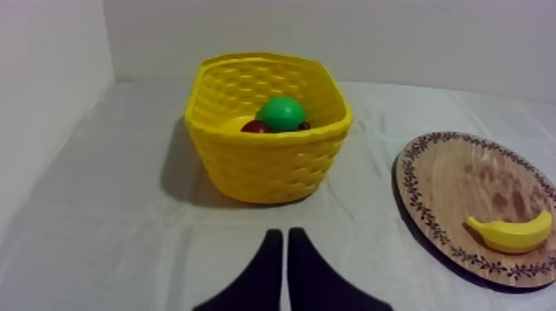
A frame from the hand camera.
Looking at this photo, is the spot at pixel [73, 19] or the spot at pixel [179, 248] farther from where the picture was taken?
Of the spot at pixel [73, 19] and the spot at pixel [179, 248], the more distant from the viewpoint is the spot at pixel [73, 19].
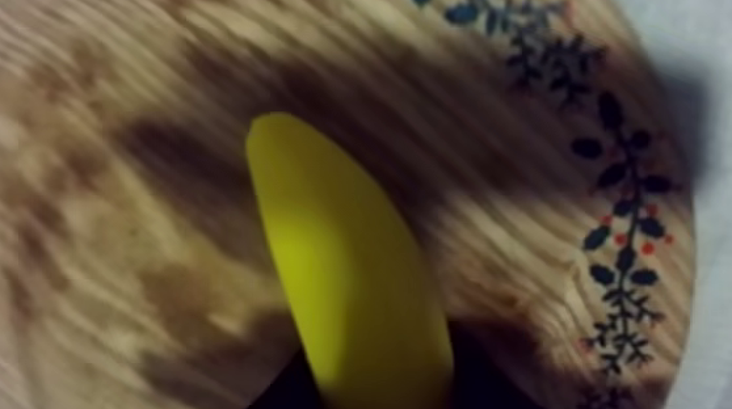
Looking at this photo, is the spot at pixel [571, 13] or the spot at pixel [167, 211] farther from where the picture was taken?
Of the spot at pixel [571, 13] and the spot at pixel [167, 211], the more distant from the viewpoint is the spot at pixel [167, 211].
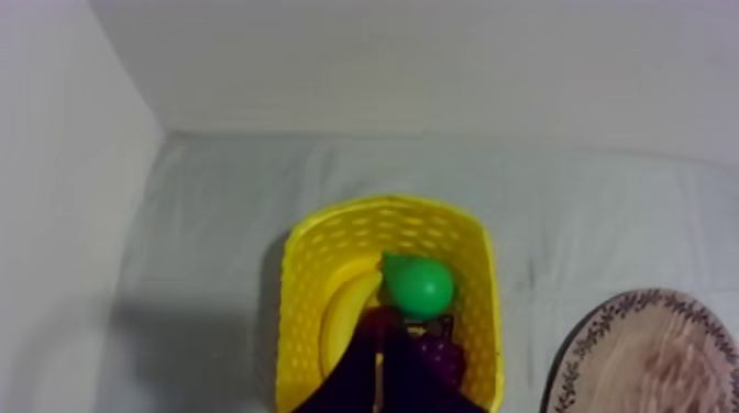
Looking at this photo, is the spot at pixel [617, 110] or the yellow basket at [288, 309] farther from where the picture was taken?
Of the spot at pixel [617, 110] and the yellow basket at [288, 309], the more distant from the viewpoint is the spot at pixel [617, 110].
